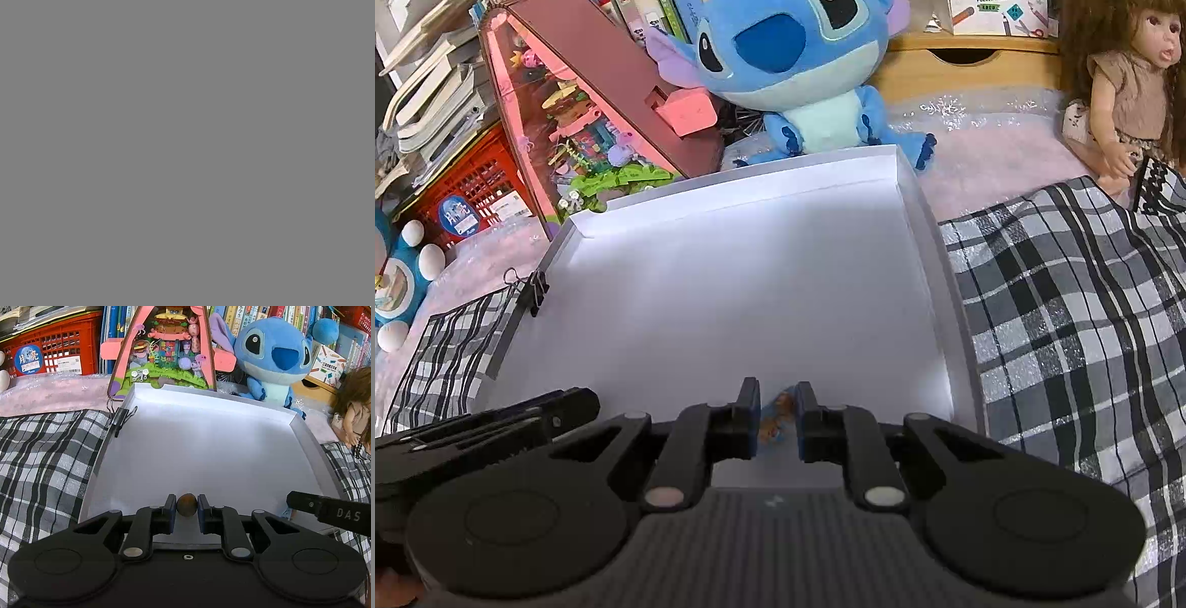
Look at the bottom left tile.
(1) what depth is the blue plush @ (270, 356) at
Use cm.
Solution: 23
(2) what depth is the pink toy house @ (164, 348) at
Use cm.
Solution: 24
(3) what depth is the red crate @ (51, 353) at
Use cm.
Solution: 26
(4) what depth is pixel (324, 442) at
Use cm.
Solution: 31
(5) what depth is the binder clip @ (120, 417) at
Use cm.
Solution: 20
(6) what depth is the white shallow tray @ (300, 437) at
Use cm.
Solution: 28
